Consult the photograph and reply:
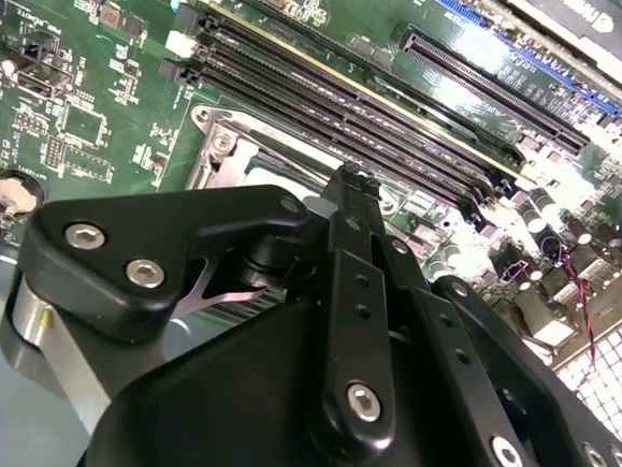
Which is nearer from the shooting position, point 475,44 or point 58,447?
point 475,44

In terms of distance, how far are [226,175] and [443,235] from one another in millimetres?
110

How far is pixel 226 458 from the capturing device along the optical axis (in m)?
0.055

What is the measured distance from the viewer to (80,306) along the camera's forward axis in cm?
7.0

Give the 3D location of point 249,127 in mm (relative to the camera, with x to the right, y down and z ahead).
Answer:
(-26, -45, 182)

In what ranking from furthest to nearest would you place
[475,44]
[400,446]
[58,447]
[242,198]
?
[58,447] > [475,44] > [242,198] > [400,446]

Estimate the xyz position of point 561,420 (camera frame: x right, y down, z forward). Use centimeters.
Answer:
(4.9, 3.6, 8.2)

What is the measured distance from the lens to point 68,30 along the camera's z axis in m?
0.163

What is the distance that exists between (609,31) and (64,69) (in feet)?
0.614

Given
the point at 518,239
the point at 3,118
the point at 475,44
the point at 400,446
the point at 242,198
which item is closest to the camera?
the point at 400,446

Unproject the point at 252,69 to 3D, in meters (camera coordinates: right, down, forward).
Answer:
(-0.023, -0.065, 0.166)

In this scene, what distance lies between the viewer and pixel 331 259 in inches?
3.77

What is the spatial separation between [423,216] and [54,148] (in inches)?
6.91

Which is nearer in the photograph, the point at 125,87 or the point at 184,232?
the point at 184,232

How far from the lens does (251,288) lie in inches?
4.25

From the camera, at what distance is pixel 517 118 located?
0.168 metres

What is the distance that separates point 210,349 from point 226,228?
0.032 metres

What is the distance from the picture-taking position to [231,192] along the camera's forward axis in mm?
105

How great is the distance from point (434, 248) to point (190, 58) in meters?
0.145

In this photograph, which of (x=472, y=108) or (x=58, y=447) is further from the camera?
(x=58, y=447)

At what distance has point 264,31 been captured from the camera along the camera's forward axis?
13.1cm

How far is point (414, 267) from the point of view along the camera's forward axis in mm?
116

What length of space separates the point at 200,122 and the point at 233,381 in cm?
14.1
